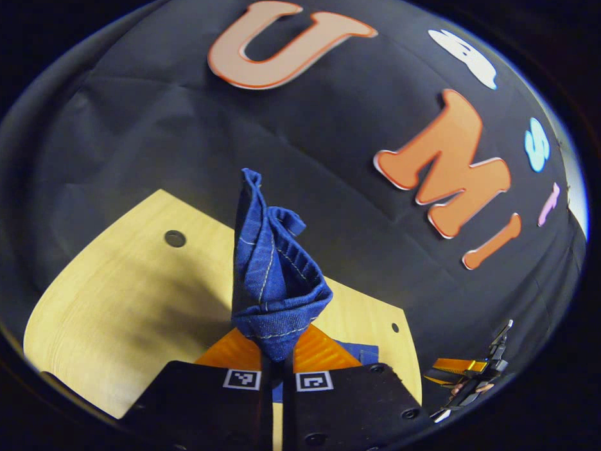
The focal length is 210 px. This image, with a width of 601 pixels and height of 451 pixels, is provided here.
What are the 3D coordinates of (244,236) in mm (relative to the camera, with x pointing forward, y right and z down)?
(96, -27, 6)

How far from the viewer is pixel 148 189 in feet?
1.392

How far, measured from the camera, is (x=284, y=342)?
8.8 cm

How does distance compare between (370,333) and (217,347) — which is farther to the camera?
(370,333)

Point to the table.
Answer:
(125, 300)

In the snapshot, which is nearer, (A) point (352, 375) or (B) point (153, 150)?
(A) point (352, 375)

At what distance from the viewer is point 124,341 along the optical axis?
0.216m

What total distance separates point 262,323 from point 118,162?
0.576m

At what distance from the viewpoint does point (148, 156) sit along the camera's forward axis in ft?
1.195

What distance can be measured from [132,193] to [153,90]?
32.1 cm

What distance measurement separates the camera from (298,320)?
87 millimetres

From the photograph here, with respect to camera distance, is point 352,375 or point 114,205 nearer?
point 352,375

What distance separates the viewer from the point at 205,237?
21.16 inches

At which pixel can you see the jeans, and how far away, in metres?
(273, 275), 0.096 metres

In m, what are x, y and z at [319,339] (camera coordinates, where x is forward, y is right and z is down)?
(0.103, 0.013, 0.075)

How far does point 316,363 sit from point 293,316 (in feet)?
0.108

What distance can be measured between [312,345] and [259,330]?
0.035 m

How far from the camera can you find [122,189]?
0.405 metres

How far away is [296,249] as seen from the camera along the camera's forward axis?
10.3 cm
